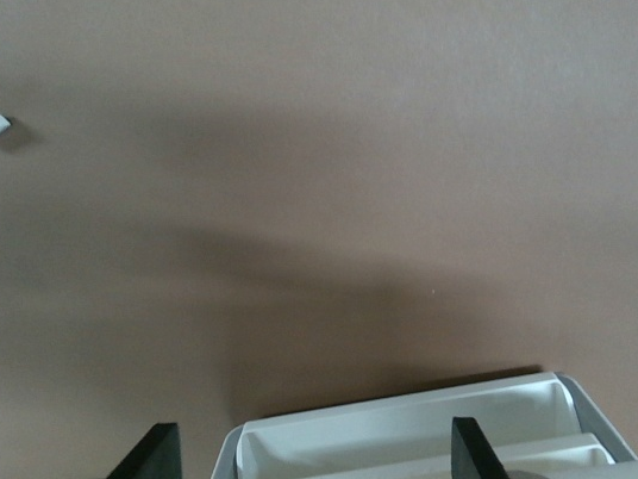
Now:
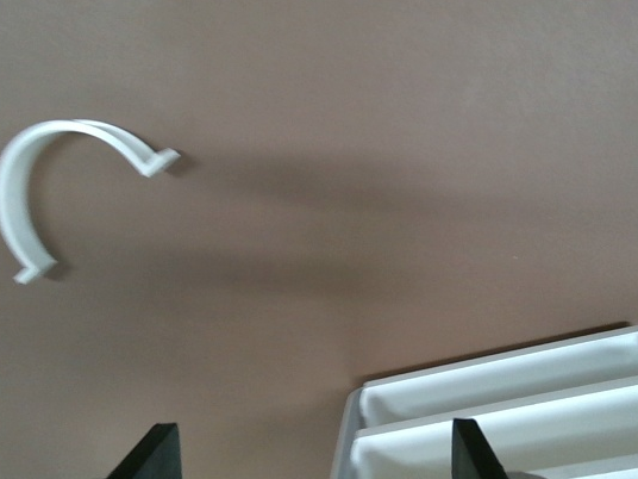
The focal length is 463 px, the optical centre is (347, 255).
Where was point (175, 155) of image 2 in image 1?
[4, 123]
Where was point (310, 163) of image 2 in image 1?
[192, 156]
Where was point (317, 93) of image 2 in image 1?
[205, 66]
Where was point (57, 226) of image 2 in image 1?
out of view
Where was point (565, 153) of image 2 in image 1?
[499, 179]
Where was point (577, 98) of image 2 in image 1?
[520, 117]
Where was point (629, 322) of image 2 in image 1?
[541, 366]
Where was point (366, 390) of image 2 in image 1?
[244, 432]
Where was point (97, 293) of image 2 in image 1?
out of view
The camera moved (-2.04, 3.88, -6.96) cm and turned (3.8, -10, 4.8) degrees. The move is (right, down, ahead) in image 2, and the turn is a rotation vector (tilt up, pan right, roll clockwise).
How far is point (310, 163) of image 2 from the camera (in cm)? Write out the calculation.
In image 1: (192, 156)
Lens distortion: small
With the camera's turn undone = (192, 156) rotated by (-3.8, 10, -4.8) degrees = (273, 200)
Parallax in x = 273 - 310 = -37 px
Pixels from centre = 273 - 347 = -74 px
Depth = (focal length * move right - pixels from centre * move ahead) / parallax = (463 * (-2.04) - (-74) * (-6.96)) / (-37) = (-944.52 - 515.04) / (-37) = -1459.56 / (-37) = 39.4 cm
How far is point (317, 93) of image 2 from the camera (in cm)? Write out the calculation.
In image 1: (205, 66)
Lens distortion: small
With the camera's turn undone = (205, 66) rotated by (-3.8, 10, -4.8) degrees = (279, 116)
Parallax in x = 279 - 317 = -38 px
Pixels from centre = 279 - 347 = -68 px
Depth = (focal length * move right - pixels from centre * move ahead) / parallax = (463 * (-2.04) - (-68) * (-6.96)) / (-38) = (-944.52 - 473.28) / (-38) = -1417.8 / (-38) = 37.3 cm
